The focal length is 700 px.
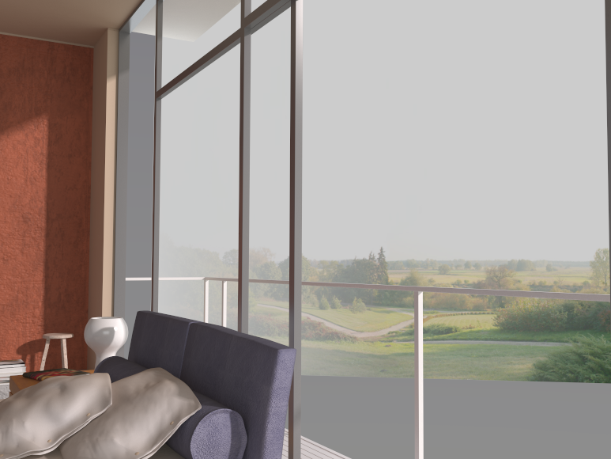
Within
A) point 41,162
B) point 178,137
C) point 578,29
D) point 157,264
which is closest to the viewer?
point 157,264

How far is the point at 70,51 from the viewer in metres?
6.34

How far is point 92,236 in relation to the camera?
625 cm

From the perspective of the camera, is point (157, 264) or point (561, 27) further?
point (561, 27)

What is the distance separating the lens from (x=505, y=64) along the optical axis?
21757 mm

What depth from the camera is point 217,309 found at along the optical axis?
917 inches

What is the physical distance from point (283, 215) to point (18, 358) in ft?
56.2

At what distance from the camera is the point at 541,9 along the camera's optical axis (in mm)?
21614

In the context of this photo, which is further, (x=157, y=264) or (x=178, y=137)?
(x=178, y=137)

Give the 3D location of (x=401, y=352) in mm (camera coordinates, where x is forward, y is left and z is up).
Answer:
(21971, -3041, -3874)

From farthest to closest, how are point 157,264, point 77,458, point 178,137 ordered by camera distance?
1. point 178,137
2. point 157,264
3. point 77,458

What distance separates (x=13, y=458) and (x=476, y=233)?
2042 centimetres

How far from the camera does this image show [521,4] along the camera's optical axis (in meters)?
21.7

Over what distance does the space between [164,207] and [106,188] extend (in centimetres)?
1829

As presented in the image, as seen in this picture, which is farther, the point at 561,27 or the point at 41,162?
the point at 561,27

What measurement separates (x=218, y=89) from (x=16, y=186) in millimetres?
18133

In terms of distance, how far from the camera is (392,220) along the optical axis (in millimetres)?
22248

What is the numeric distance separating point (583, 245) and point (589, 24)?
6858 millimetres

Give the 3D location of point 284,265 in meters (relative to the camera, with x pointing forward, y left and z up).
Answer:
(22.90, 0.66, -1.17)

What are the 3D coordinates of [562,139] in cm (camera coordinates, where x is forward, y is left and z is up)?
(2128, -793, 277)

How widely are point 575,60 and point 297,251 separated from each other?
20.8m

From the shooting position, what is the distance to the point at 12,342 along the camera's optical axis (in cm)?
602

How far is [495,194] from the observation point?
21608mm
